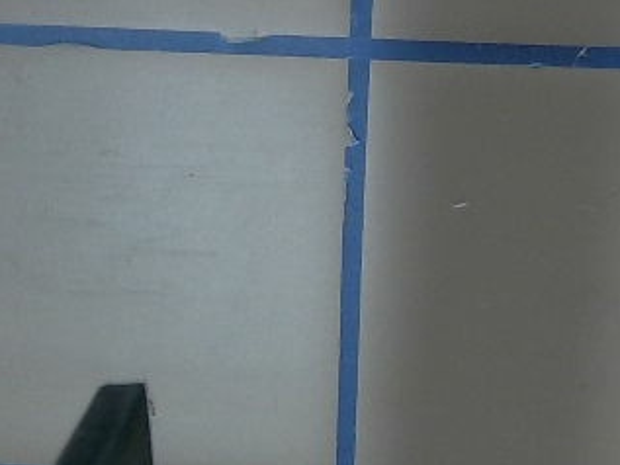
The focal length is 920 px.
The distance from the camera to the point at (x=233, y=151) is 0.430 m.
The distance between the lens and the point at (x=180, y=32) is 0.413 m.
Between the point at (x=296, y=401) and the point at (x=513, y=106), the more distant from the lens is the point at (x=296, y=401).
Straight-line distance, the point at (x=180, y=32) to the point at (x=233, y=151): 0.060 m.
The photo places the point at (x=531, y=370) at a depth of 0.456 m.
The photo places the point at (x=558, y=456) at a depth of 0.472 m.
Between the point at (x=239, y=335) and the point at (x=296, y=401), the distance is 0.046 m.
